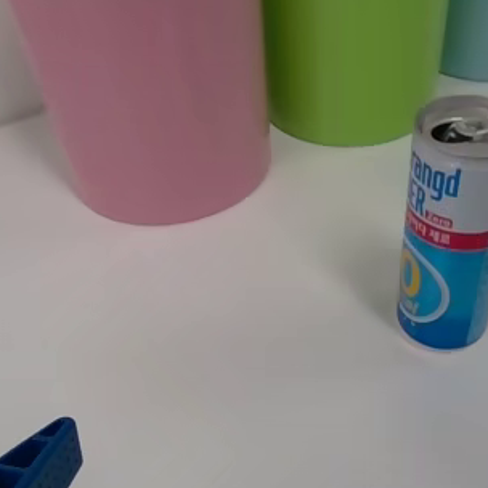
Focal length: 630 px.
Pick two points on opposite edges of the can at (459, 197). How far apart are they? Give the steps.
Actual size: about 13.5 cm
Edge pixels: (430, 348), (480, 97)
Apparent size = sqrt((480 - 430)^2 + (348 - 97)^2) = 256 px
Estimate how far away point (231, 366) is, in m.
0.344
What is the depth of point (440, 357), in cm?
34.0
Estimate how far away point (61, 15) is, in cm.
33.2
